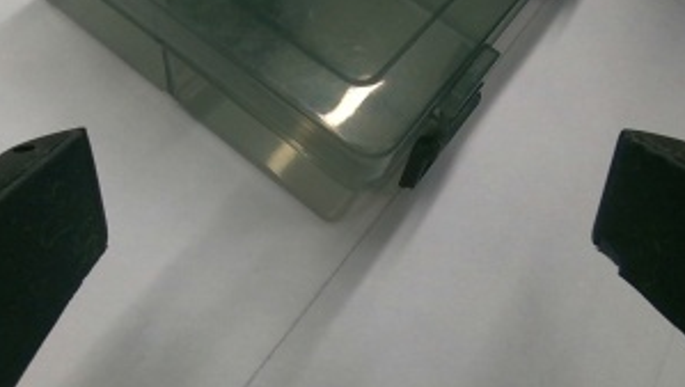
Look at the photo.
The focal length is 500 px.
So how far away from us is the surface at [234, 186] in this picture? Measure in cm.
14.5
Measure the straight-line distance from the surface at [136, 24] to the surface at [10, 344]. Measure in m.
0.086
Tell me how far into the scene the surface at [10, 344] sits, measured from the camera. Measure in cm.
6.3
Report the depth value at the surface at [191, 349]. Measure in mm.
124
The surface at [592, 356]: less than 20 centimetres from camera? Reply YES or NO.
YES.
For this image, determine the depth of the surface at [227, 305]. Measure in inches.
5.1
